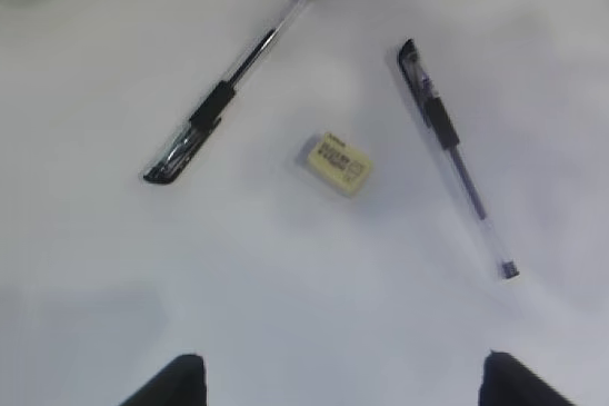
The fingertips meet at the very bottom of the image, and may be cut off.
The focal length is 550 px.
range to the eraser from gripper tips	19.2 cm
